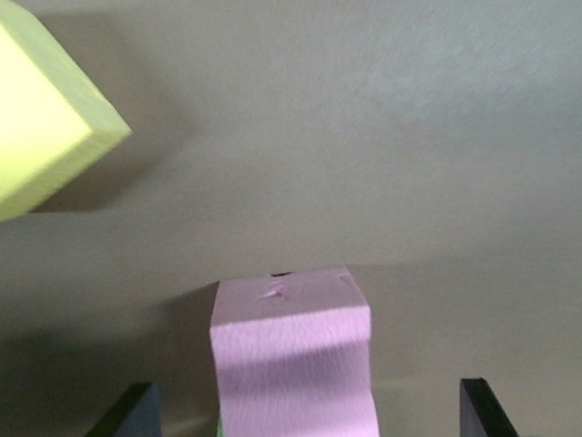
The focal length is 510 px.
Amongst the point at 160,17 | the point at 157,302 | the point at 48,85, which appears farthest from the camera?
the point at 157,302

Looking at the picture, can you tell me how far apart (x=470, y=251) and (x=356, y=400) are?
4.10 inches

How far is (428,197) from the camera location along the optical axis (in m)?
0.248

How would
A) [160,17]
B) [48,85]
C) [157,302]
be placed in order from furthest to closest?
1. [157,302]
2. [160,17]
3. [48,85]

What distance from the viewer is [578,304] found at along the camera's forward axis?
264 millimetres

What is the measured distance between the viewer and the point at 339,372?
19.1 cm

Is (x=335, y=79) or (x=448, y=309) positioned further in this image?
(x=448, y=309)

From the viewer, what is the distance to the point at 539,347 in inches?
10.51

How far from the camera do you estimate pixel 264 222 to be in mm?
245

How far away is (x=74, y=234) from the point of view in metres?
0.240

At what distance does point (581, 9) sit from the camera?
0.236 m

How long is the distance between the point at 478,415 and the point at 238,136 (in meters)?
0.159

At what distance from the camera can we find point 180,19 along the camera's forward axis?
8.93 inches

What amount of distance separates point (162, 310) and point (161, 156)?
0.072 metres

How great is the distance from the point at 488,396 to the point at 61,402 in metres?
0.202

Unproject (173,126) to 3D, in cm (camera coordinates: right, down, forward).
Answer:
(-5.2, -4.2, 23.5)

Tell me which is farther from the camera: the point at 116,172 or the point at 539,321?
the point at 539,321

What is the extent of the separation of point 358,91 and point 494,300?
12.9 cm

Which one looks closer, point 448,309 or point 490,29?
point 490,29

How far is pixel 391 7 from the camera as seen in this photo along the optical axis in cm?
23.1

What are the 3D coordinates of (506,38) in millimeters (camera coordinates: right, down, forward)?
(105, -88, 236)

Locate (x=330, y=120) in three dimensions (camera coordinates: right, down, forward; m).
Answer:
(0.019, -0.046, 0.238)

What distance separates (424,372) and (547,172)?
12.2cm
